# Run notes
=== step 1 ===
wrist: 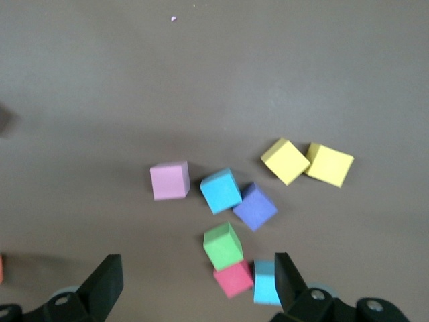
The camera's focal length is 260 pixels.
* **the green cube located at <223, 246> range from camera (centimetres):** 50
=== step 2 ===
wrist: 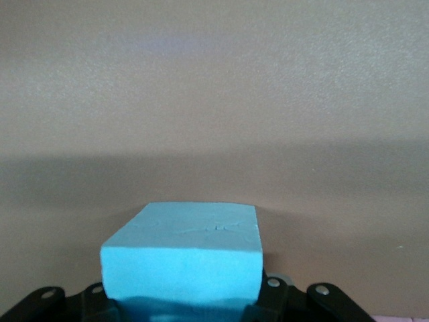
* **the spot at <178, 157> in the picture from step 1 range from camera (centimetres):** 54
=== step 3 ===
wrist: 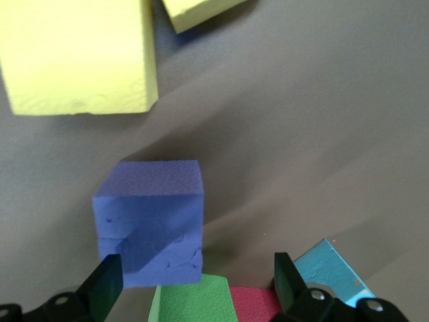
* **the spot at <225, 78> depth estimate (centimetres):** 18
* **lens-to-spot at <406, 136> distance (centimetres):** 21
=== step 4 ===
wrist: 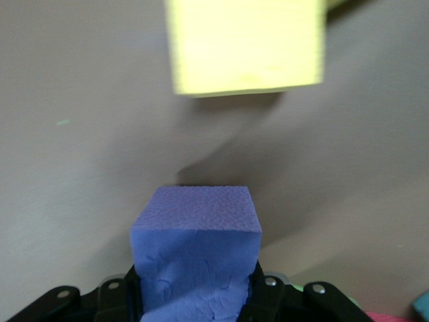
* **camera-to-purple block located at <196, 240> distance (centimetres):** 11
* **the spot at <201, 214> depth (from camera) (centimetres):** 13
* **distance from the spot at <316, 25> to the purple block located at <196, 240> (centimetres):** 10
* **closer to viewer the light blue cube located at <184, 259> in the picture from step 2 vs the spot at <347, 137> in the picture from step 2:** light blue cube located at <184, 259> in the picture from step 2
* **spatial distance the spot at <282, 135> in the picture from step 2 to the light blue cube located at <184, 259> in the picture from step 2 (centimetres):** 9
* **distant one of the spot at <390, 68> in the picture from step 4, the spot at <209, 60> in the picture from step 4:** spot at <390, 68> in the picture from step 4
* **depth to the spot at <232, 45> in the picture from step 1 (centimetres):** 50
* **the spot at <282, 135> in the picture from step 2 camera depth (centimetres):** 14
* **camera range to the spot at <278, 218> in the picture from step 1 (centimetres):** 55
